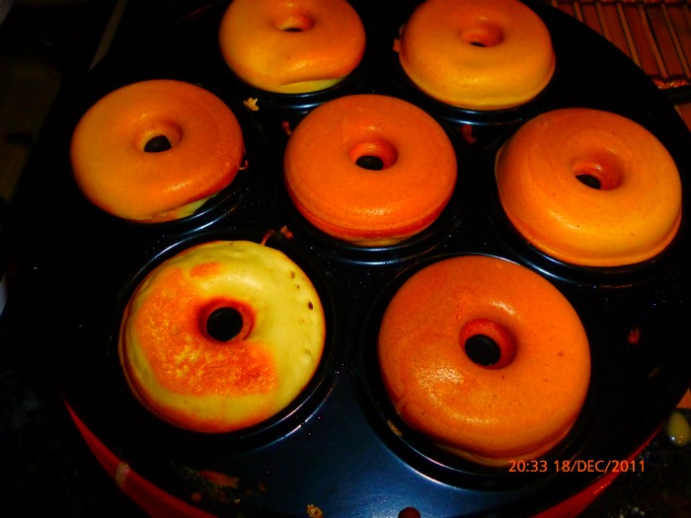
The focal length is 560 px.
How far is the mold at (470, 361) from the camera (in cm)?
20.4
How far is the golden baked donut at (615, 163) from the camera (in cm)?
23.0
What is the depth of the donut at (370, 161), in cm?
23.7
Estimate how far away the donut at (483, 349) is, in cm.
19.3
